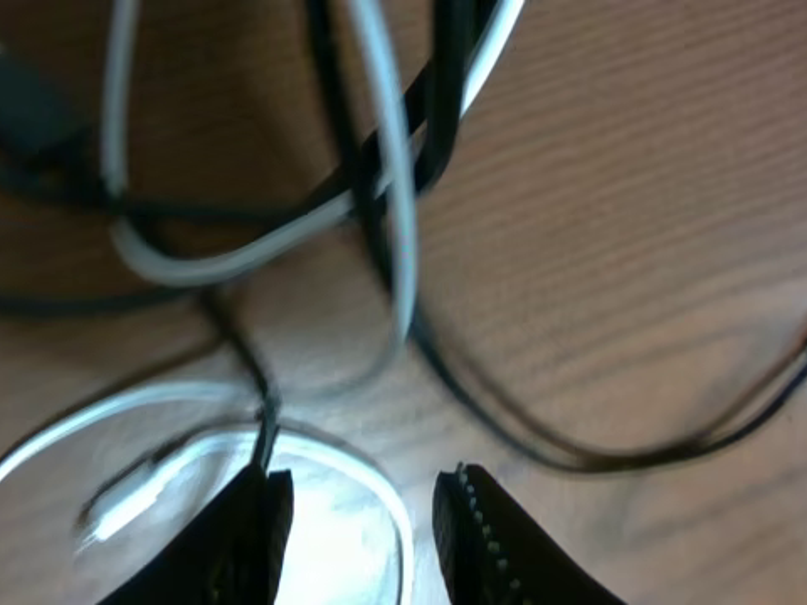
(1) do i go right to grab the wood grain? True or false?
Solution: True.
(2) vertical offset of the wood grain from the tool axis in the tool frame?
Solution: Up by 0.8 in.
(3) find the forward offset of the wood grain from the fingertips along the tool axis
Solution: 4.2 in.
